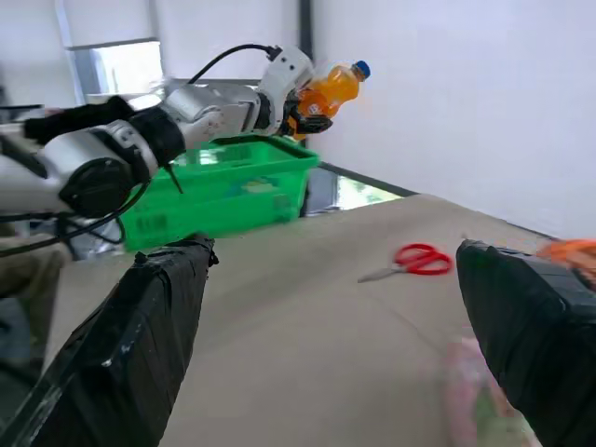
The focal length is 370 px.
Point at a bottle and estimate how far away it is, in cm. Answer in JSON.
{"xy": [323, 97], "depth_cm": 46.8}
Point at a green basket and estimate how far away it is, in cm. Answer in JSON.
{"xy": [257, 185], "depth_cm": 67.7}
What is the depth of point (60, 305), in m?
0.468
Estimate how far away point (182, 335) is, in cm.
7.8
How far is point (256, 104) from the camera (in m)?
0.415
